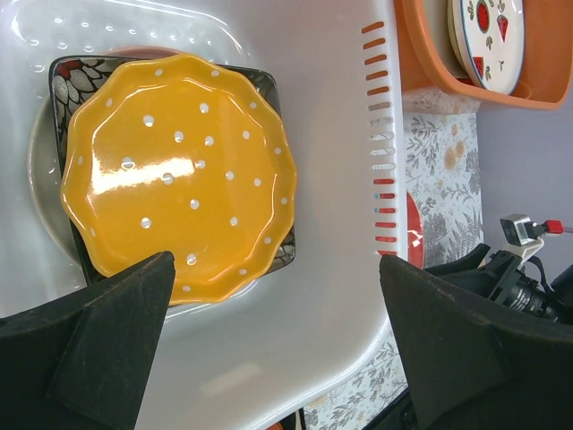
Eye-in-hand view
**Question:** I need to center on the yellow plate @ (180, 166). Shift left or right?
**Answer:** left

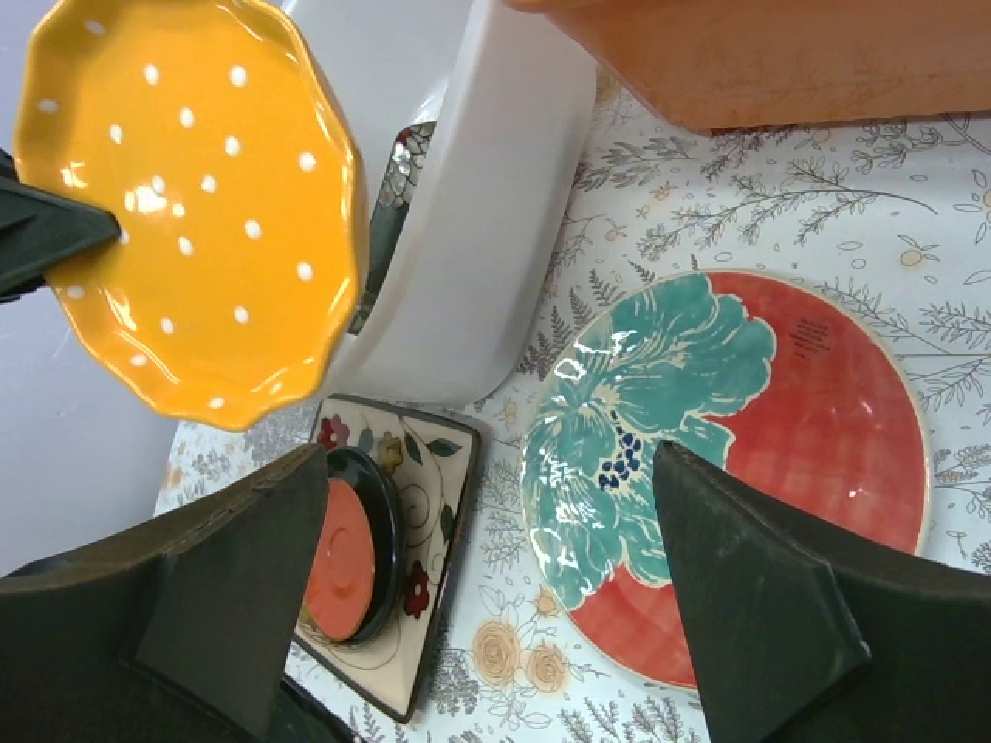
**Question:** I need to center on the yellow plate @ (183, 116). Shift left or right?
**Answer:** left

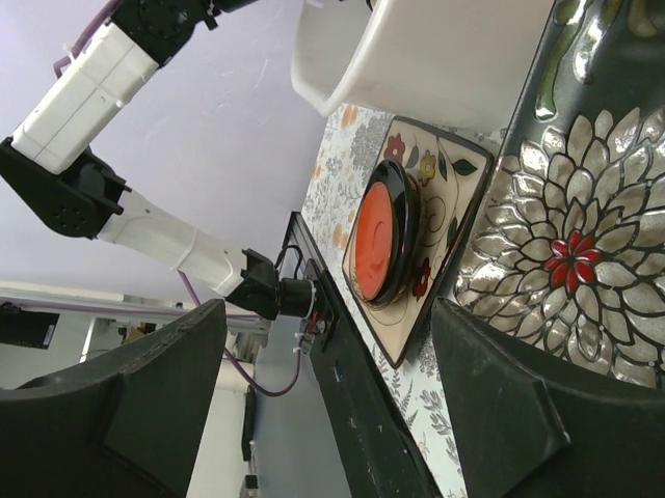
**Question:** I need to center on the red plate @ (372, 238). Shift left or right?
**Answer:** right

